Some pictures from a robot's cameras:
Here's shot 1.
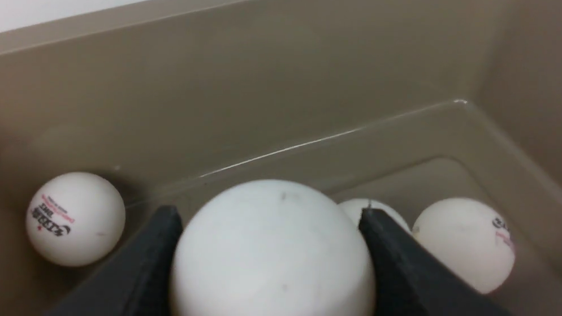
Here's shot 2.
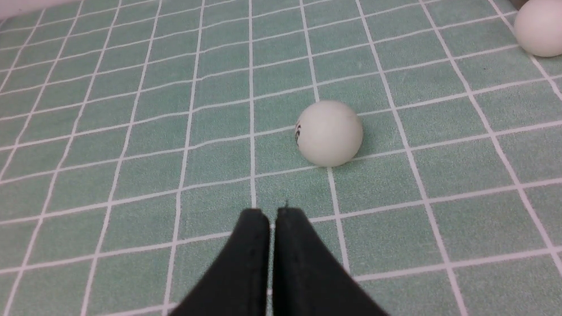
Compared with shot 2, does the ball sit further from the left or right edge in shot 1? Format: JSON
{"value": "right"}
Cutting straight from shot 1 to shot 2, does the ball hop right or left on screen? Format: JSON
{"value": "right"}
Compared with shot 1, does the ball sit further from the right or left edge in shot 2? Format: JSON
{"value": "left"}
